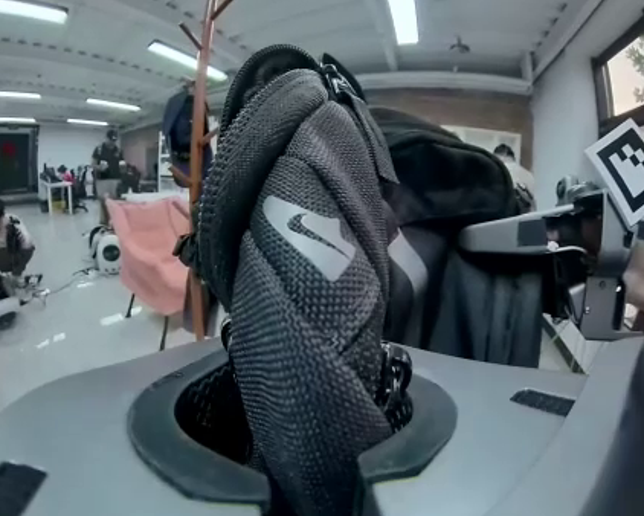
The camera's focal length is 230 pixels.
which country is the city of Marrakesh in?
Marrakesh is in Morocco.
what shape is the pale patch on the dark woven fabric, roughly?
A slanted four-sided patch
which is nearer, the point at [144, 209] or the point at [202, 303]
the point at [202, 303]
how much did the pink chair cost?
Can't tell from the photo
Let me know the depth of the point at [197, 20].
1.539 m
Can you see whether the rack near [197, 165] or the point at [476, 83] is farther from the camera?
the point at [476, 83]
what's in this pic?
A dark textured Nike bag hangs up close in front of a wooden stand, in a bright workshop-like room with a pink chair and a few people in the background.
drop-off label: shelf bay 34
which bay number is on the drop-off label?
Bay 34
